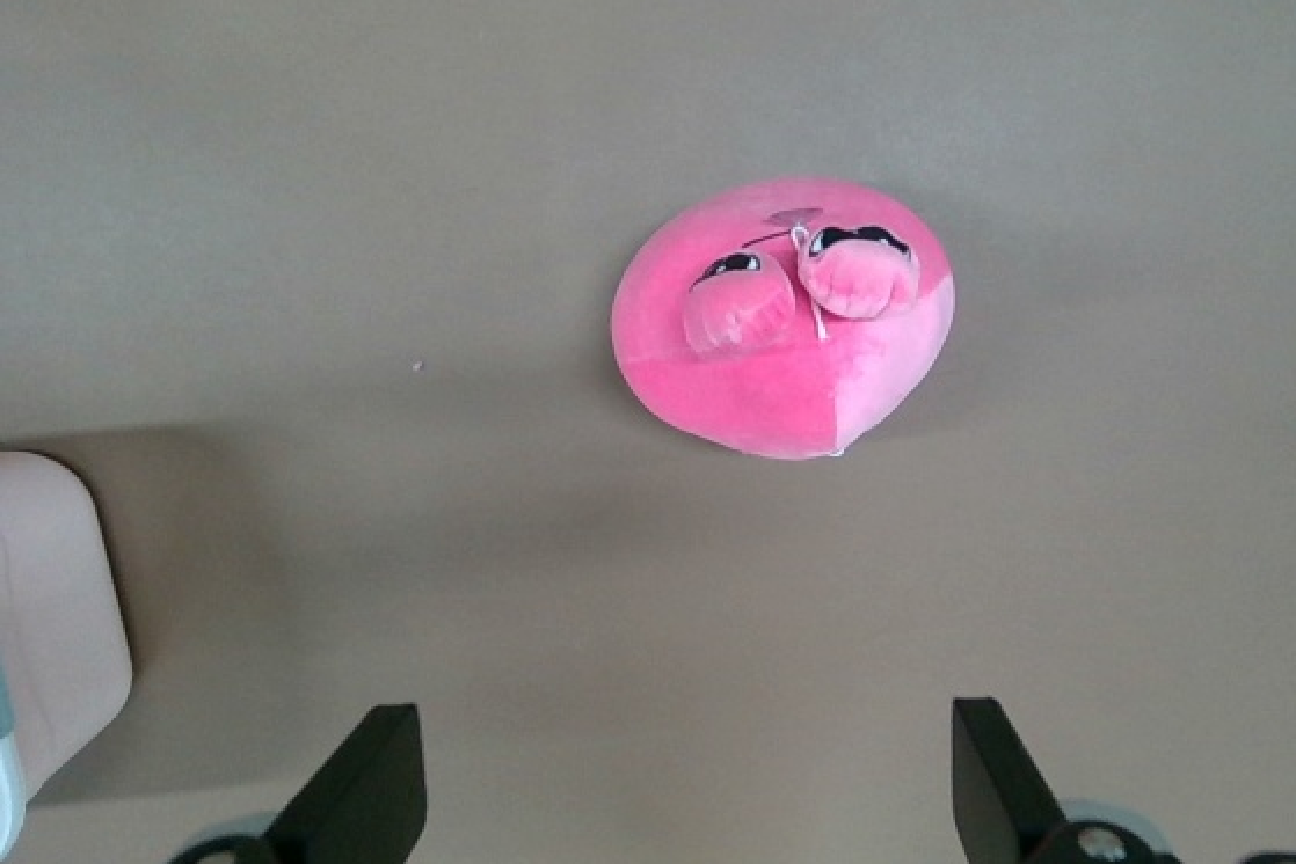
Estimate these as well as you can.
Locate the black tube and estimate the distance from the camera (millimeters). I can't answer that: there isn't a black tube in the photo.
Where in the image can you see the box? (52, 619)
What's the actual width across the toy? 177 mm
